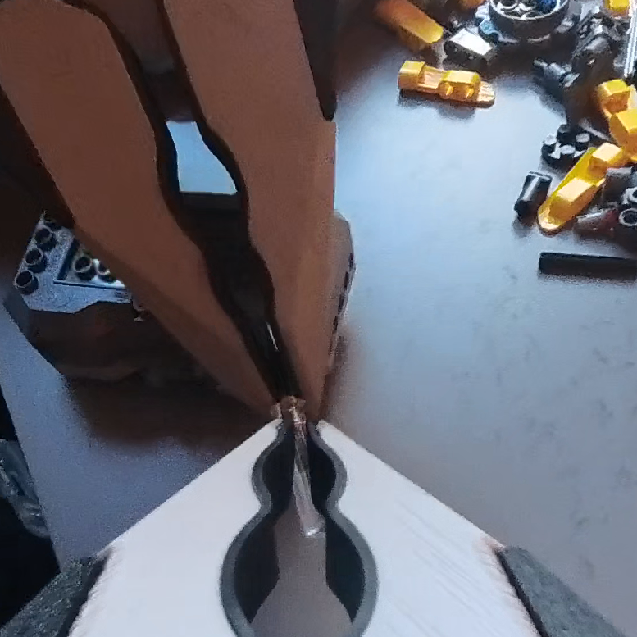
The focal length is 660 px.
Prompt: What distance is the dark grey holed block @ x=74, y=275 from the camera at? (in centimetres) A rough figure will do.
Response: 21

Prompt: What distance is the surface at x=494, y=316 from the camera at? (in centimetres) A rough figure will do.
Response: 23

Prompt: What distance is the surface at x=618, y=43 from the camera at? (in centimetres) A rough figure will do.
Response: 29

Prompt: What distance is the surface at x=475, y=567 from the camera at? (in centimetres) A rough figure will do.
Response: 9

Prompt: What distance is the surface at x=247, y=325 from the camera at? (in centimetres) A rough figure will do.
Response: 16

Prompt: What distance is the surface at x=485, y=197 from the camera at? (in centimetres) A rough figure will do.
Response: 26

